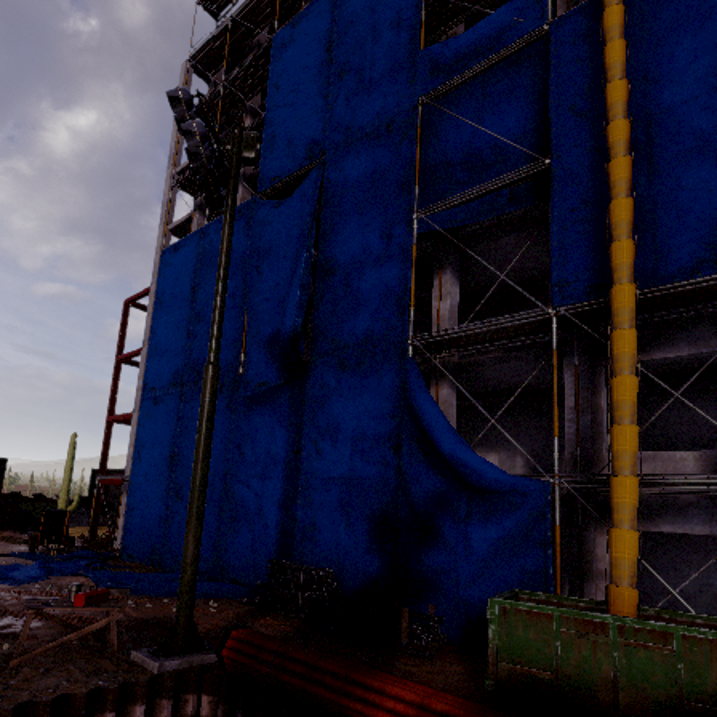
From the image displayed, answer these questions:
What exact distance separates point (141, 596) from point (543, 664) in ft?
38.4

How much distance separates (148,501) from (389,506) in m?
13.5

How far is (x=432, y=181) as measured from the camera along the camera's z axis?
55.2 ft

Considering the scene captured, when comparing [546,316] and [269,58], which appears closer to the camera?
[546,316]

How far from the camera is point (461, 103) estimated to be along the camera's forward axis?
1699 cm

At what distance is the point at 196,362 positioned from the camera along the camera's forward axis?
22.4m

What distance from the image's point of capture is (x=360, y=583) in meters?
13.9

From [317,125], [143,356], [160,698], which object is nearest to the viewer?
[160,698]

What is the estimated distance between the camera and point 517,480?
11783mm

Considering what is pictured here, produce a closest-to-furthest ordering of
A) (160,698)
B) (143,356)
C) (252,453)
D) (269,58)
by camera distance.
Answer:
1. (160,698)
2. (252,453)
3. (269,58)
4. (143,356)

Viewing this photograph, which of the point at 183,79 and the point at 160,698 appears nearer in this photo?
the point at 160,698

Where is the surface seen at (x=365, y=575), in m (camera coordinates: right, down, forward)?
(0.19, 6.12, 13.87)

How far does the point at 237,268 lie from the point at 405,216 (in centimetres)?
861

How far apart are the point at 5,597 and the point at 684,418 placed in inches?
777

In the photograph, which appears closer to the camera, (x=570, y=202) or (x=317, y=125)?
(x=570, y=202)

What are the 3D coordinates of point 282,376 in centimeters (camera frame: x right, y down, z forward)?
(-271, 70, 1783)

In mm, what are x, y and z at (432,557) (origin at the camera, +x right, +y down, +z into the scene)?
(1863, 5074, 12687)

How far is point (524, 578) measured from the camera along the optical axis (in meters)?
11.2

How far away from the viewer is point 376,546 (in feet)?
45.6

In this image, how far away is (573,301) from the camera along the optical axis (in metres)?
12.5

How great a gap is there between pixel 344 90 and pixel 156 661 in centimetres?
1959

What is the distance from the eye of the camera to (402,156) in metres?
17.4

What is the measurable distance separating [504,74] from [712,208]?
7.65m
